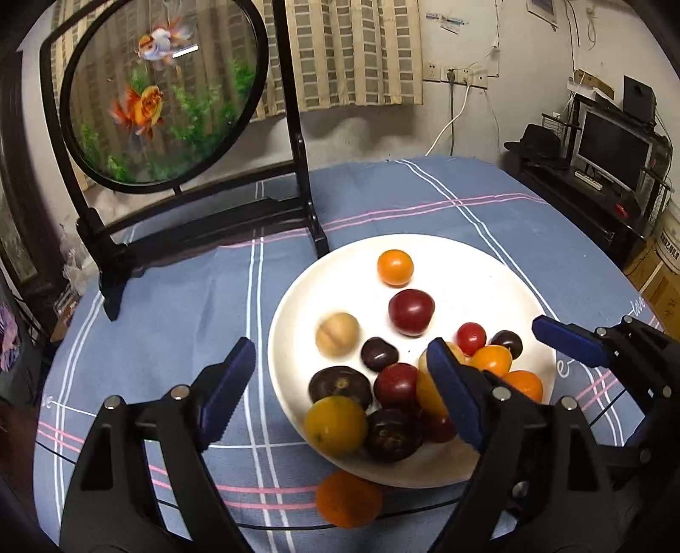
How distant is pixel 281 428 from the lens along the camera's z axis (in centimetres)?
17.5

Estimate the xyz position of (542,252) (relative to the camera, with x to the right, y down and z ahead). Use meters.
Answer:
(0.280, -0.024, 0.278)

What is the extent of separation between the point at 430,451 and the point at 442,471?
0.078 feet

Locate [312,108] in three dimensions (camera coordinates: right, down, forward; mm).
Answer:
(-88, -526, 735)

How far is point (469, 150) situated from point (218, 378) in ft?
4.129

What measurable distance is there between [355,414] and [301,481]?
8.3 cm

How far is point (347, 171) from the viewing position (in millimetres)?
492

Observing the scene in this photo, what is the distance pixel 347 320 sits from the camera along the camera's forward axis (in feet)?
0.681

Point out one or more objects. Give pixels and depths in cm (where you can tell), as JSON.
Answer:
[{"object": "white plate", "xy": [480, 272], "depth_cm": 25.8}, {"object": "orange", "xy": [349, 499]}, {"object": "blurred tan fruit", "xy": [337, 334], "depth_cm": 20.2}]

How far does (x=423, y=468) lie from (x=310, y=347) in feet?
0.455

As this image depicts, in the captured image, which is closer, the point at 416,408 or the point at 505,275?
the point at 416,408

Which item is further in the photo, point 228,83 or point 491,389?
point 228,83

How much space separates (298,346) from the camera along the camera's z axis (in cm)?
21.8

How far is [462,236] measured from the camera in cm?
31.8

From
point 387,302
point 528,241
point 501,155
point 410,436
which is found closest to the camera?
point 410,436

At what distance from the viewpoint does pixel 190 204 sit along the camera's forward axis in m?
0.482

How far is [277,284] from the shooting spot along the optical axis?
11.88 inches

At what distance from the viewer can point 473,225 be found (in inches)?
12.99
